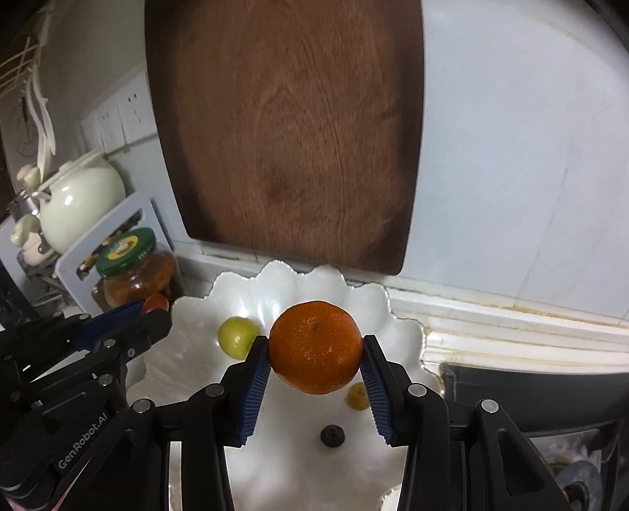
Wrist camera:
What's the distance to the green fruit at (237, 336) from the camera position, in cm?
24.3 centimetres
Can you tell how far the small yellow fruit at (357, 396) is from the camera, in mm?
205 millimetres
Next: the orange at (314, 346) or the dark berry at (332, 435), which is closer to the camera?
the orange
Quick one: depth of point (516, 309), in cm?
23.6 centimetres
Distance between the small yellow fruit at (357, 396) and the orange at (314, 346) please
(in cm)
14.6 centimetres
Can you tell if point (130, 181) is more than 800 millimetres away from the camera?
no
